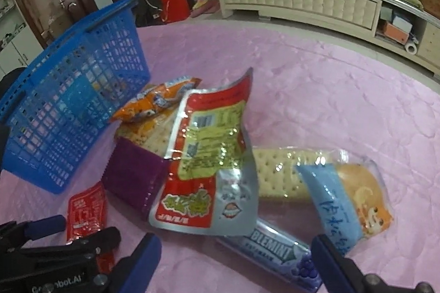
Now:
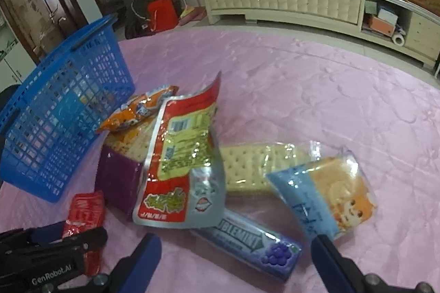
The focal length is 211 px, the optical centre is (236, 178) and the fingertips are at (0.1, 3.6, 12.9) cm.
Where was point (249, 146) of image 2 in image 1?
[279, 150]
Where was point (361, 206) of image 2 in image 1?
[382, 214]
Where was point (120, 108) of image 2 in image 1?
[136, 97]
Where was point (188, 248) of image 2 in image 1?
[210, 255]
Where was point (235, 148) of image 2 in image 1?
[264, 150]
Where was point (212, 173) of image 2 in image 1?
[242, 177]
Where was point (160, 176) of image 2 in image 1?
[181, 175]
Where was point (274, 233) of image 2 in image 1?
[305, 244]
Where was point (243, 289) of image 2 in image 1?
out of view
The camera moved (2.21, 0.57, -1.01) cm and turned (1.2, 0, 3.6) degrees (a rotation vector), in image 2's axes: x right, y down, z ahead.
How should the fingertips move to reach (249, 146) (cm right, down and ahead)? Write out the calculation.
Same point in image 1: (279, 150)
Lens distortion: small
With the camera's turn undone = (279, 150) rotated by (-1.2, 0, -3.6) degrees = (277, 152)
Parallax in x = 277 - 249 = 28 px
Pixels from centre = 277 - 236 = 41 px
Depth = (focal length * move right - pixels from centre * move ahead) / parallax = (211 * 2.21 - 41 * (-1.01)) / 28 = (466.31 - (-41.41)) / 28 = 507.72 / 28 = 18.1 cm
Right of the camera = (x - centre x) * depth / focal length = (249 - 236) * 18.1 / 211 = 1.1 cm
Down from the camera = (y - centre y) * depth / focal length = (146 - 178) * 18.1 / 211 = -2.7 cm
Offset = (right, down, depth) - fingertips = (1.1, -2.7, 18.1) - (0.1, 3.6, 12.9) = (1.0, -6.3, 5.2) cm
Between the fingers? no
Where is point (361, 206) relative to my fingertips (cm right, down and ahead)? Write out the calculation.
Same point in image 1: (382, 214)
Lens distortion: too large to triangulate
Estimated depth: about 13.0 cm
Right of the camera: about 9.0 cm
Down from the camera: about 2.0 cm
Offset = (right, down, depth) - fingertips = (9.0, 2.0, 13.0) - (0.1, 3.6, 12.9) = (8.9, -1.6, 0.1) cm
Between the fingers? no
